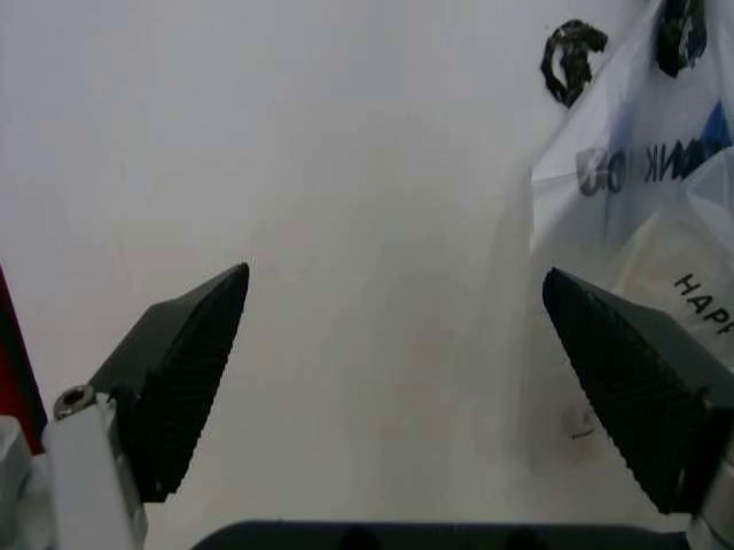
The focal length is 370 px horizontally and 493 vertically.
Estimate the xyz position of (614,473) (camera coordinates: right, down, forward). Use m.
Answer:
(0.324, 0.190, 0.477)

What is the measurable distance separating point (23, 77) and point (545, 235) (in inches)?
23.43

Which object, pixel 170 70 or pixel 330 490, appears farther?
pixel 330 490

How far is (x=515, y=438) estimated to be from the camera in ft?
1.558

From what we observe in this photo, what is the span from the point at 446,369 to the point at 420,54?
10.80 inches

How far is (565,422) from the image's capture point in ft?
1.523

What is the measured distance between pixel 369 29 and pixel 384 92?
0.162ft

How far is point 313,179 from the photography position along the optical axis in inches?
16.51

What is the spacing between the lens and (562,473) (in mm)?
480

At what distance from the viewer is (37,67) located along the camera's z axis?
15.92 inches

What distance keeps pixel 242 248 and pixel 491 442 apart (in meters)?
0.362

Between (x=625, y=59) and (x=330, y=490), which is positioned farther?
(x=330, y=490)

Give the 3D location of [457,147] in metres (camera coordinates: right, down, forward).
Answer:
(0.103, -0.108, 0.408)

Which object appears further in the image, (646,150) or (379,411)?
(379,411)

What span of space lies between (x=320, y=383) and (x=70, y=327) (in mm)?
321

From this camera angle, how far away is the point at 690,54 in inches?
14.72

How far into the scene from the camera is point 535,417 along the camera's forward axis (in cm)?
46.7

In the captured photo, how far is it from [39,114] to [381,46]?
15.20 inches

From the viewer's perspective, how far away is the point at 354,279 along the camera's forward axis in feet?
1.448

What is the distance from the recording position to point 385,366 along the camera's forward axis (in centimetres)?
46.2

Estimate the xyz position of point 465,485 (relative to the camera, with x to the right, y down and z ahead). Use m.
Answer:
(0.135, 0.207, 0.494)
